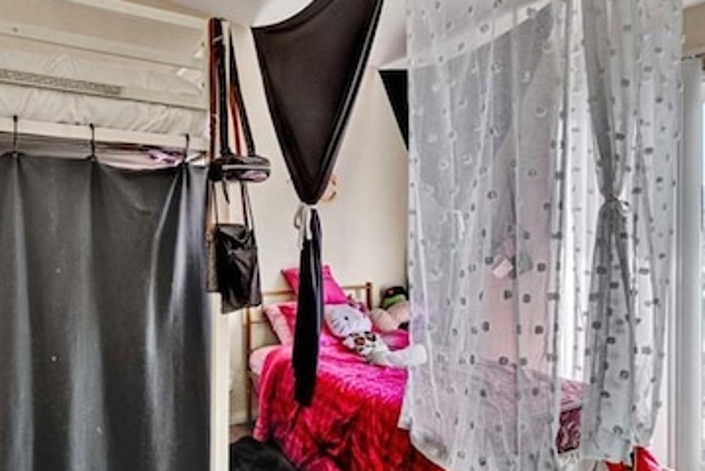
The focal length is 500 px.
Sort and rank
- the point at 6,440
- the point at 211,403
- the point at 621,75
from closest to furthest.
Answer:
the point at 6,440 → the point at 211,403 → the point at 621,75

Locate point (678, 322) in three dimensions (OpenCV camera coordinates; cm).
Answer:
(175, 48, 289)

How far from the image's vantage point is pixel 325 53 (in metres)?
2.00

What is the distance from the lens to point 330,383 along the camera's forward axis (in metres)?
2.66

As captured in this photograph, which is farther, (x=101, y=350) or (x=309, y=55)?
(x=309, y=55)

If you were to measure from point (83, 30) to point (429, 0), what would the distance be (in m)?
2.11

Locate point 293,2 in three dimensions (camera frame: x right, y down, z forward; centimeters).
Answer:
(-35, -132, 284)

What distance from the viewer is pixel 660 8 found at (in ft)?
6.53

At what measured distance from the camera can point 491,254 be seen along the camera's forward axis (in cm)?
170

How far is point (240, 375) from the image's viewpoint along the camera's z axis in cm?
352

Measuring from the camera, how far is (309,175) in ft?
6.75

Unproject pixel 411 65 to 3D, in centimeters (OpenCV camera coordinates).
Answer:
(21, -65, 195)

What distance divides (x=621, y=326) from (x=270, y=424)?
2.15m

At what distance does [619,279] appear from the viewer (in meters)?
1.85

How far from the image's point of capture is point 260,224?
11.8 feet

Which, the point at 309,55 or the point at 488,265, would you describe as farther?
the point at 309,55

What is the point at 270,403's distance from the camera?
3.15m

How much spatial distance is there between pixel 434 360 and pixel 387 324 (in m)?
2.03

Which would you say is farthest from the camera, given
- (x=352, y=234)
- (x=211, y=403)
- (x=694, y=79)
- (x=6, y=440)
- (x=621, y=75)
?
(x=352, y=234)

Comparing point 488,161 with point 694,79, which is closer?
point 488,161

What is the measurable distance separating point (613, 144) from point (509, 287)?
63 centimetres

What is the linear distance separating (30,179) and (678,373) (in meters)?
3.18

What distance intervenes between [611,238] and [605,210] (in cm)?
10
